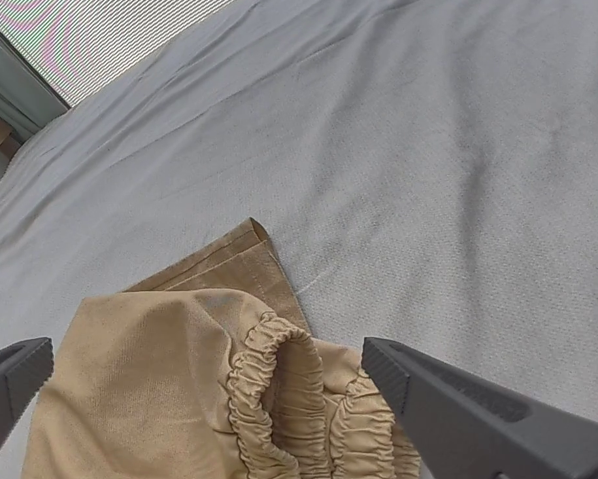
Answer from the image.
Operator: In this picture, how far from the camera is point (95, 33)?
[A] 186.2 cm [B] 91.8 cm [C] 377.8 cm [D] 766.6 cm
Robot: [B] 91.8 cm
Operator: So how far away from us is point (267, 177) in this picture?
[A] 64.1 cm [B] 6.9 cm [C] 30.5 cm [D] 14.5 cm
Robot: [C] 30.5 cm
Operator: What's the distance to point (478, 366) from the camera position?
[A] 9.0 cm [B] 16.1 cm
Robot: [B] 16.1 cm
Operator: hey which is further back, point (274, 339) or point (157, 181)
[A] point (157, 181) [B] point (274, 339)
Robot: [A] point (157, 181)
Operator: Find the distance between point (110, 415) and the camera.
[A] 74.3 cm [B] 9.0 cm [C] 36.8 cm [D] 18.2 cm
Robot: [D] 18.2 cm
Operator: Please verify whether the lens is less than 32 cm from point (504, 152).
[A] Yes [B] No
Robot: [A] Yes
